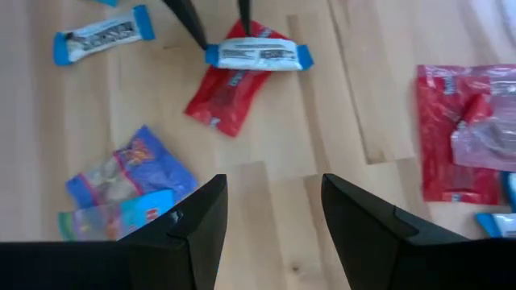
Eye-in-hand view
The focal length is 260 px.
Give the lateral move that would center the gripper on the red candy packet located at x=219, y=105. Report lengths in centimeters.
left: 4.4 cm
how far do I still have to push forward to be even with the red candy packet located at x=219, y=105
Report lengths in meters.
about 0.135 m
